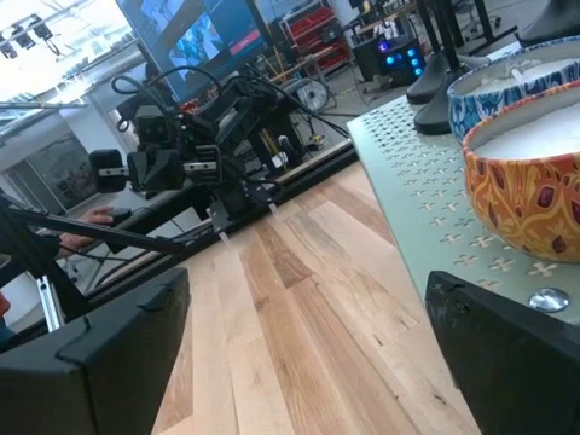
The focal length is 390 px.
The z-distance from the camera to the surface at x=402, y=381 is 0.295m.
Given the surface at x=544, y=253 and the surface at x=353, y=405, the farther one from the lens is the surface at x=353, y=405.
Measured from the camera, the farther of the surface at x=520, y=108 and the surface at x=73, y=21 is the surface at x=73, y=21.
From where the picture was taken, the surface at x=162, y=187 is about 0.542m away.
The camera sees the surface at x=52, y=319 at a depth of 0.652m.
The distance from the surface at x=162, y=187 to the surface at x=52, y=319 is 0.335m.
